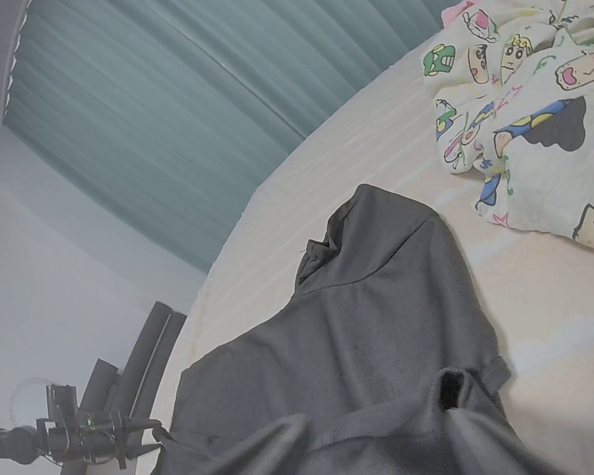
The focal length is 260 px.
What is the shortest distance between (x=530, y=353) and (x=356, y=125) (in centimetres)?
65.4

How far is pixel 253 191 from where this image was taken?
2018 mm

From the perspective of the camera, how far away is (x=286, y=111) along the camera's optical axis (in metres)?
1.604

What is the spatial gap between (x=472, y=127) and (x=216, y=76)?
176.6 centimetres

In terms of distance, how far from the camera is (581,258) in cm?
8.6

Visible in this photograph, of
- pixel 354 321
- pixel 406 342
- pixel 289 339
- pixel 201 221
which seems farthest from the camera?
pixel 201 221

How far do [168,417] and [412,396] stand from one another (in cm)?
62.9

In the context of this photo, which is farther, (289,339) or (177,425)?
(177,425)

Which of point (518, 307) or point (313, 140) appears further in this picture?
point (313, 140)

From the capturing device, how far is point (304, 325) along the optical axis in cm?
25.6

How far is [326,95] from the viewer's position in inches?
58.80

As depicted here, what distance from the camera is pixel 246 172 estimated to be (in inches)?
76.00

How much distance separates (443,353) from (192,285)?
2.618 m

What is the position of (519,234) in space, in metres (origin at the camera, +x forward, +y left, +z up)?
(0.127, -0.135, 0.007)

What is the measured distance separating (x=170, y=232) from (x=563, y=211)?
2.644m

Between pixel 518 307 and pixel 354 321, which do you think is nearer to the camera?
pixel 518 307

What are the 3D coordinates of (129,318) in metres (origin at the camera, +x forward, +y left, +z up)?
(2.028, 1.400, -0.597)

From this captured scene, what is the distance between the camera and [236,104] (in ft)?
5.412

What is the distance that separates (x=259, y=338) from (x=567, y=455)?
316 millimetres

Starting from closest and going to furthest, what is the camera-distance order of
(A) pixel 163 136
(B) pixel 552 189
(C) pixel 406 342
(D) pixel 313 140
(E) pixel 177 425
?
1. (B) pixel 552 189
2. (C) pixel 406 342
3. (E) pixel 177 425
4. (D) pixel 313 140
5. (A) pixel 163 136

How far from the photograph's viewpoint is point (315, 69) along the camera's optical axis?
141.9 cm

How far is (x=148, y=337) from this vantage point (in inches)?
77.80

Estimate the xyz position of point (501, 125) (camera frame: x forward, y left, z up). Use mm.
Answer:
(123, -115, 72)
